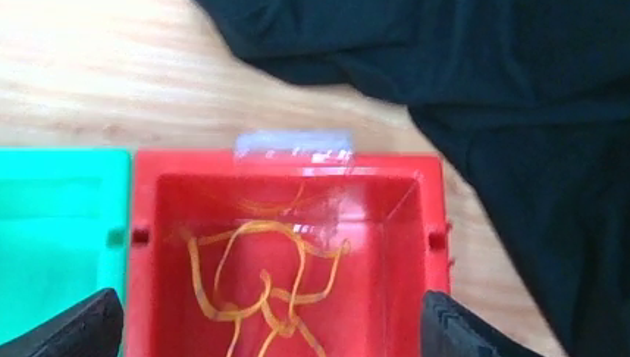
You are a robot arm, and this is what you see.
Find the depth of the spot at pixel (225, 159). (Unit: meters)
0.241 m

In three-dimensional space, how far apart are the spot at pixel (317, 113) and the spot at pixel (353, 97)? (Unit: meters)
0.021 m

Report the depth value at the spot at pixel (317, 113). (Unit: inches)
13.2 in

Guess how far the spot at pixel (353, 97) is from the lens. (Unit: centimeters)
33.8 cm

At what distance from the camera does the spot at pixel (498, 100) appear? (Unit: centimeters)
29.3 cm

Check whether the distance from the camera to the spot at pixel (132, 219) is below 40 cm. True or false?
true

